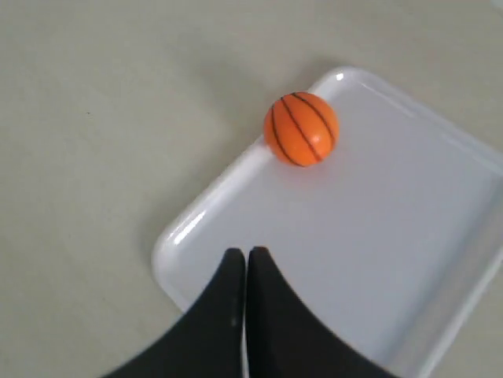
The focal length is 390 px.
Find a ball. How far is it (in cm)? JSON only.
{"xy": [302, 129], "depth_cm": 28.1}
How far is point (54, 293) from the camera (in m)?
0.30
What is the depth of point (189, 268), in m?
0.30
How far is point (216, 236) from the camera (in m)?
0.31
